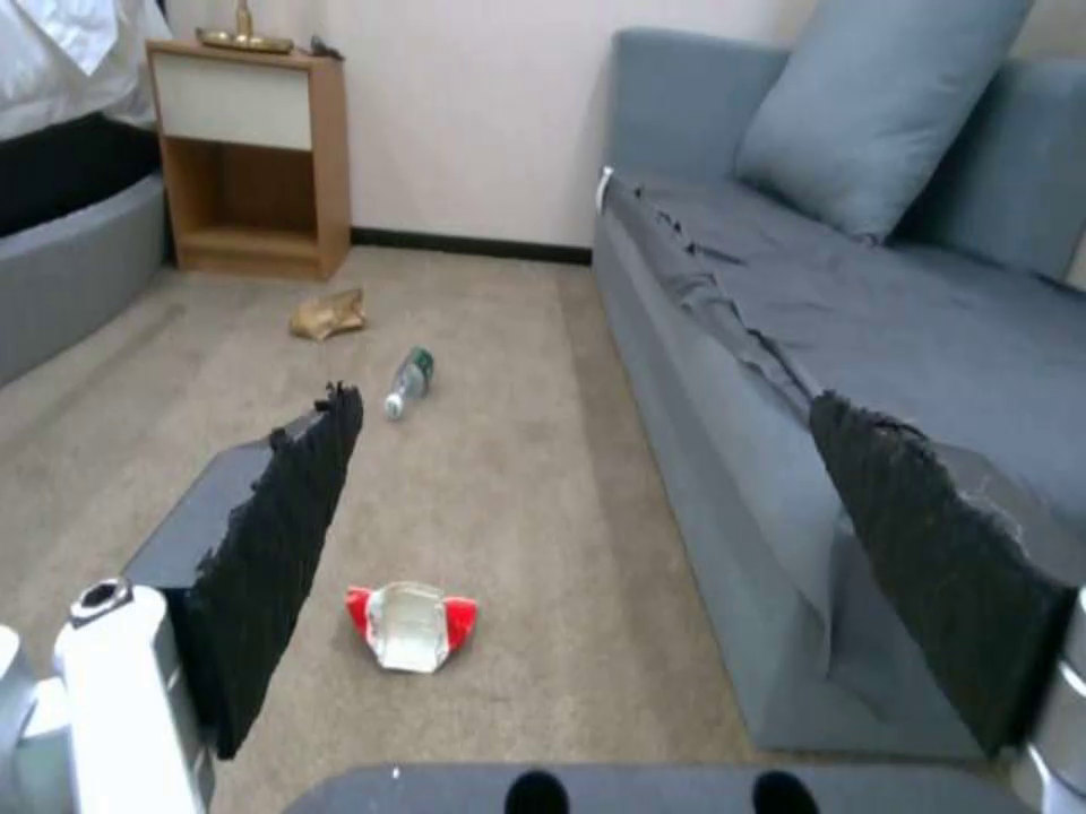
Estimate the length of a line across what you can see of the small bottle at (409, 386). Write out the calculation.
Real size ≈ 14.3 cm
Edge pixels: (397, 420), (424, 349)
Size in pixels = √((424 − 397)² + (420 − 349)²) = 76 px
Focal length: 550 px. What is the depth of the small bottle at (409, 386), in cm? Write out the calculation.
Distance = focal length × real size ÷ size in pixels = 550 × 14.3 ÷ 76 = 103.5 cm
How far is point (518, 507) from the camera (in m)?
0.916
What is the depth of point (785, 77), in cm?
147.3
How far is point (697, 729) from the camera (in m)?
0.647
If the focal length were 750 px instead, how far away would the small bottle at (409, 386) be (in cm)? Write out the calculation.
Distance = focal length × real size ÷ size in pixels = 750 × 14.3 ÷ 76 = 141.1 cm
